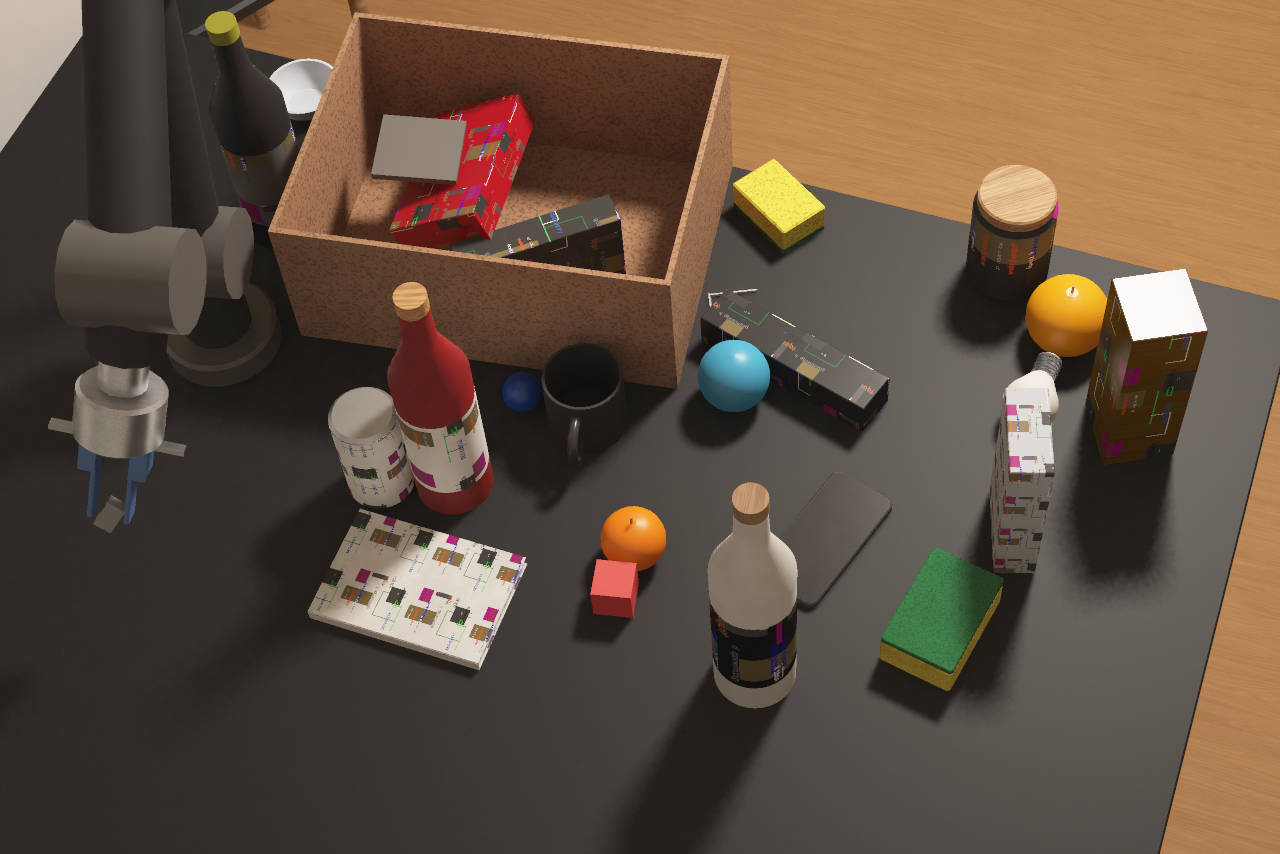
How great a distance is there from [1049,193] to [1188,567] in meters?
0.39

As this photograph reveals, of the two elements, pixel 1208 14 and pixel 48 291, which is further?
pixel 1208 14

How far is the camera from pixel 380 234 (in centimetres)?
223.0

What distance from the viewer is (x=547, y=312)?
2036 millimetres

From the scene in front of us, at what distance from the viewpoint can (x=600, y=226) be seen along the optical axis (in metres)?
2.10

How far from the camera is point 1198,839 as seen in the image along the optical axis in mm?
2635

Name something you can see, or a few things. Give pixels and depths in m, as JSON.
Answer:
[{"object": "box", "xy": [799, 360], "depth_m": 2.060}, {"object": "sponge", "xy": [778, 206], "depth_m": 2.176}]

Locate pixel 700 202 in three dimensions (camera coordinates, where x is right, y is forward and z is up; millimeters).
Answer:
(60, 2070, 223)

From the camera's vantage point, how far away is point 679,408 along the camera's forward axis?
2085 mm

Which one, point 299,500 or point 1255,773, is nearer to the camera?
point 299,500

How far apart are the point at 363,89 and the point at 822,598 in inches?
29.68

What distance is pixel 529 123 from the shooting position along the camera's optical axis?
2.20 metres

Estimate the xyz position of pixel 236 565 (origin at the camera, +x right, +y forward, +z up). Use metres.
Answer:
(-0.390, 2.012, -0.134)

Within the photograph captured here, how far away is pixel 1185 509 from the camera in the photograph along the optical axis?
198.6 cm

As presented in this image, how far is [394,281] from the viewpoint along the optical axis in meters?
2.05

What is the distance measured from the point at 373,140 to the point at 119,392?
59.2 cm

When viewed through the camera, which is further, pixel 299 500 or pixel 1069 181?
pixel 1069 181

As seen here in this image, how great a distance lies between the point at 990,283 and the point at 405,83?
0.67 metres
